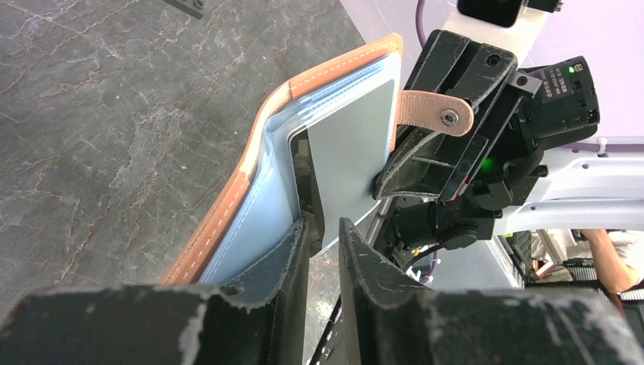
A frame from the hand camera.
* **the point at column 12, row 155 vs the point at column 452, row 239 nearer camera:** the point at column 12, row 155
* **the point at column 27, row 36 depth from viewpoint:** 23 centimetres
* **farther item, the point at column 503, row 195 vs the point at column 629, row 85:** the point at column 629, row 85
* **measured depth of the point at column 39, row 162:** 22 centimetres
